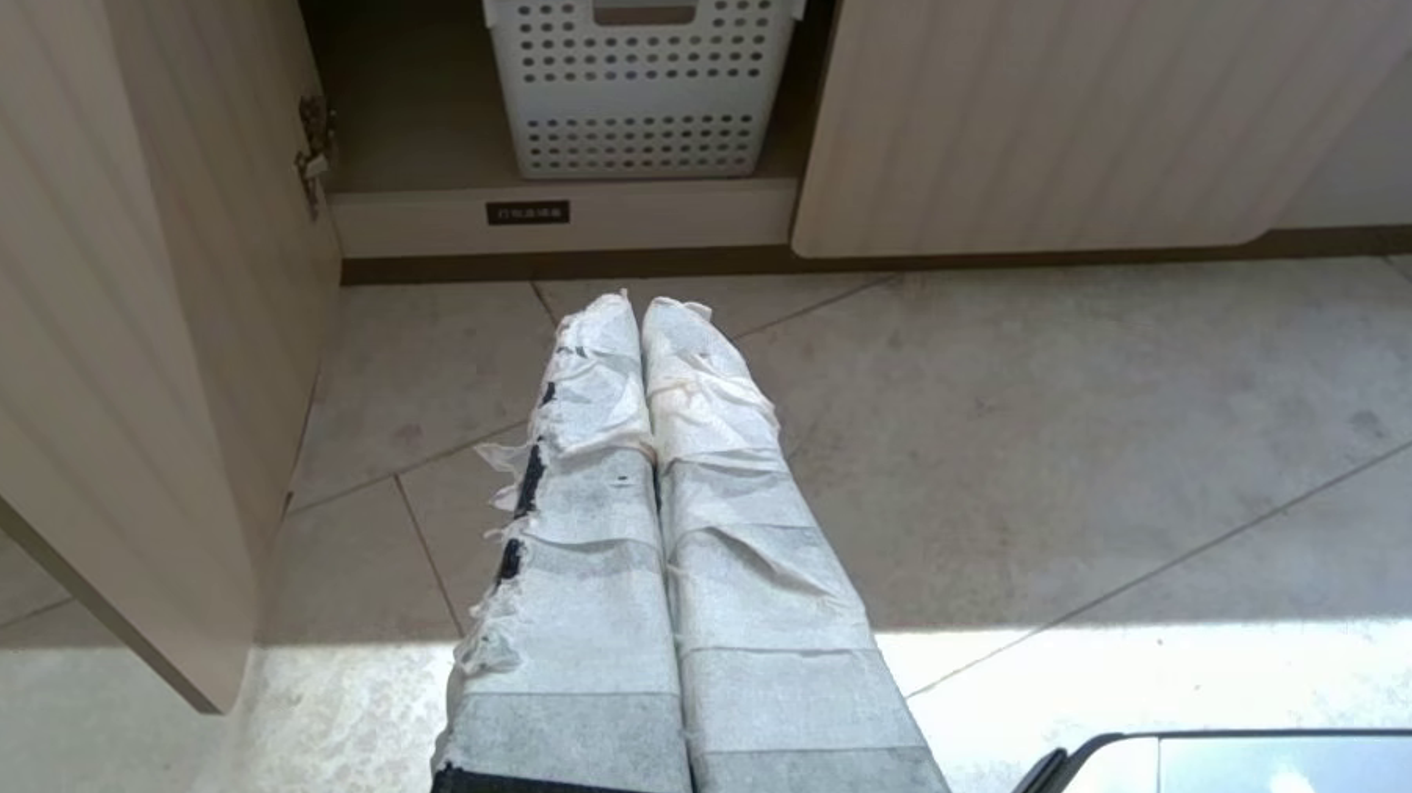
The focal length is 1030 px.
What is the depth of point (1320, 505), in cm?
78.2
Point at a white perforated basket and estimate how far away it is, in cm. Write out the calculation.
Position in the image: (638, 96)
Edge pixels: (500, 69), (800, 18)
Apparent size = sqrt((800 - 500)^2 + (69 - 18)^2) = 304 px
Actual size: about 23.4 cm
Distance = focal length * actual size / apparent size = 1030 * 23.4 / 304 = 79.3 cm
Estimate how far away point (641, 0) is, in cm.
76.0
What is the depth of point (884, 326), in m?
0.906
